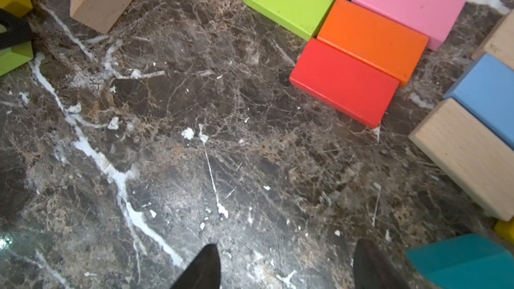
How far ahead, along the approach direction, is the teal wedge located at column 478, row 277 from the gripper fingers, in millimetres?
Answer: About 7 mm, forward only.
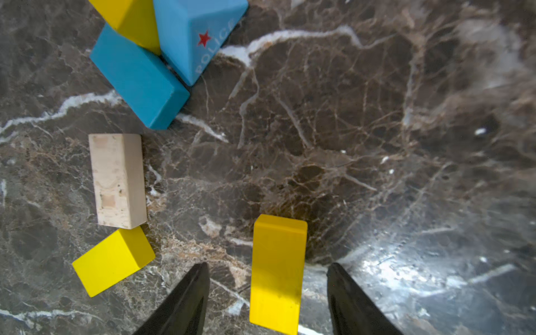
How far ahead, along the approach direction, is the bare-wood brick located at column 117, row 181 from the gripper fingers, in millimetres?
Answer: About 43 mm, forward only.
